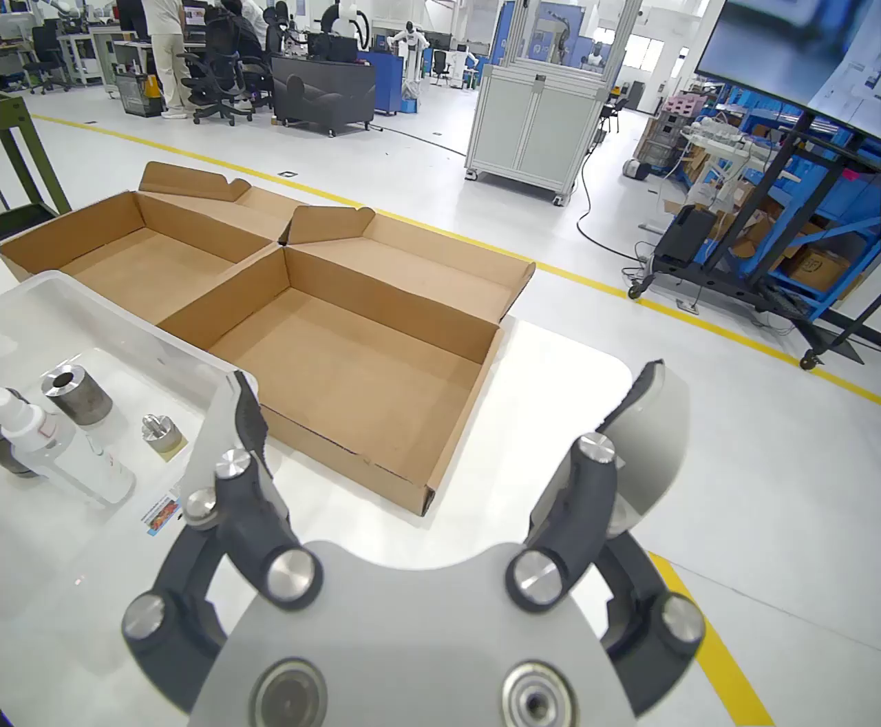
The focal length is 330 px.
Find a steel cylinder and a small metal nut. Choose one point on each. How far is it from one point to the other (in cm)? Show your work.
Steel cylinder: pixel (75, 396), depth: about 29.3 cm
Small metal nut: pixel (162, 433), depth: about 28.1 cm
Offset in the image plane: about 10.5 cm
Depth offset = 29.3 - 28.1 = 1.2 cm
Distance = sqrt(offset in the image plane^2 + depth offset^2) = sqrt(10.5^2 + 1.2^2) = 10.6 cm
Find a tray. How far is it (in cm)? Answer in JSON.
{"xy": [103, 311], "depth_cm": 30.9}
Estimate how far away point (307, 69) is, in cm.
308.5
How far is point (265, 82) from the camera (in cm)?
381.3
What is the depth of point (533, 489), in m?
0.332
